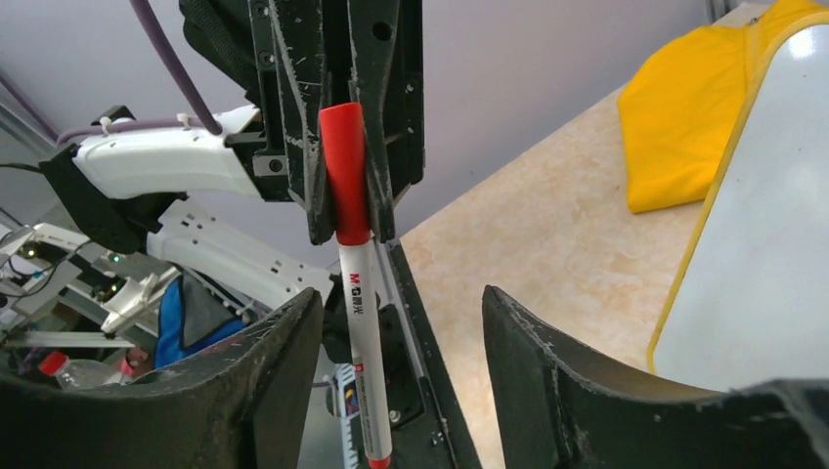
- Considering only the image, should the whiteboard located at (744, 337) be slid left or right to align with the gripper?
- left
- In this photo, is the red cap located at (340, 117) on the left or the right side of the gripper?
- left
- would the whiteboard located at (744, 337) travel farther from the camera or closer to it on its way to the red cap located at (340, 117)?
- closer
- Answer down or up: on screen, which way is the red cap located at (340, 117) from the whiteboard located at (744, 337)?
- up
